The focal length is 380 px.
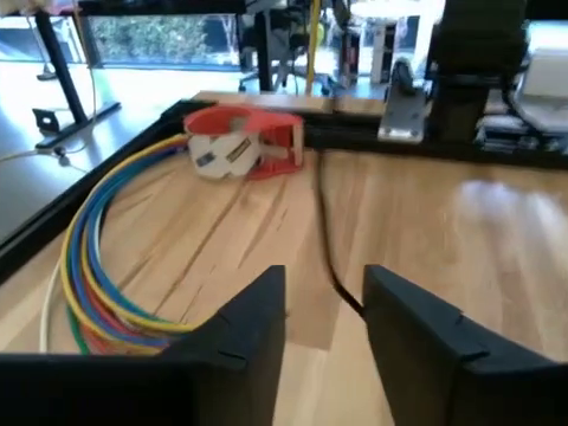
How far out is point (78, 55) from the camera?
334.4cm

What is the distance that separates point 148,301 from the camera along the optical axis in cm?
29.0

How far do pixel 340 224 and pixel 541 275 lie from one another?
0.536 ft

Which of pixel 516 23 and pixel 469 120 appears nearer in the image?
pixel 516 23

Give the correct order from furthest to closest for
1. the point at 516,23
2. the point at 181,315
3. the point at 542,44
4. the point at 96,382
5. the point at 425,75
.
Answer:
1. the point at 542,44
2. the point at 425,75
3. the point at 516,23
4. the point at 181,315
5. the point at 96,382

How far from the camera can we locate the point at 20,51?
3664 mm

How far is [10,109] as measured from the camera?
9.990ft

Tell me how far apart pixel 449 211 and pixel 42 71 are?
4.262m

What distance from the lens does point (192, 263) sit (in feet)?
1.060

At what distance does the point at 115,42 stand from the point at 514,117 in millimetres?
3767

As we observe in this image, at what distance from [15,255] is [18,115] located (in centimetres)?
327.4

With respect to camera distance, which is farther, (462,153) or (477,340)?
(462,153)

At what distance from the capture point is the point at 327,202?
1.264 ft

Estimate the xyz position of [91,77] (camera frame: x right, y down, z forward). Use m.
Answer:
(-1.632, -1.148, 3.214)

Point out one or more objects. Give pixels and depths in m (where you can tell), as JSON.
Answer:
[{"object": "red tape dispenser", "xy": [240, 140], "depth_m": 0.404}, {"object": "cord", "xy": [326, 256]}]

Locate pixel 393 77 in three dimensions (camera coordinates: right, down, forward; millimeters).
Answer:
(166, -206, 586)

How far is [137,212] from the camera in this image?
1.265 ft

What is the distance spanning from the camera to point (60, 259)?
0.313m
